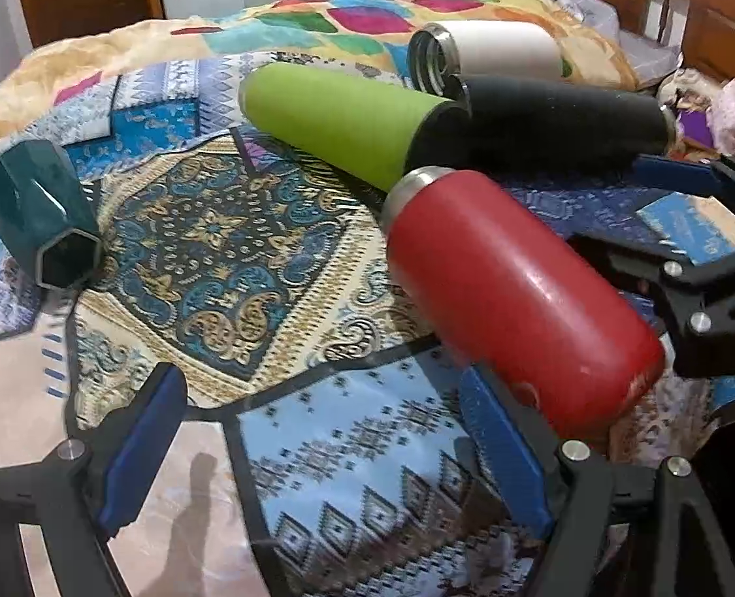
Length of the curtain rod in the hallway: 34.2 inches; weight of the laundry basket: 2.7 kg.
Question: Is pixel <93, 140> more in the foreground than pixel <497, 403>? (yes/no)
Answer: no

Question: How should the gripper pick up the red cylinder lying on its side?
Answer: Grip firmly around its middle

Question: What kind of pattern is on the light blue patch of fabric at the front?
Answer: Dark diamonds and geometric motifs

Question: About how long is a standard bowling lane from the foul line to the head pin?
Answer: A standard bowling lane is about 60 feet, or 18.3 meters, from the foul line to the head pin.

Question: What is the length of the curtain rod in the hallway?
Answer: The curtain rod in the hallway is 34.2 inches long.

Question: Depth comparison between pixel <213, 409> and the patterned cloth at <218, 243>: which is farther?
Answer: the patterned cloth at <218, 243>

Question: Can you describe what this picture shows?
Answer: Several bottle-like cylinders in red, green, black and white, along with a dark teal faceted object, lie on a colorful patterned bedspread, with black and blue gripper fingers in the foreground.

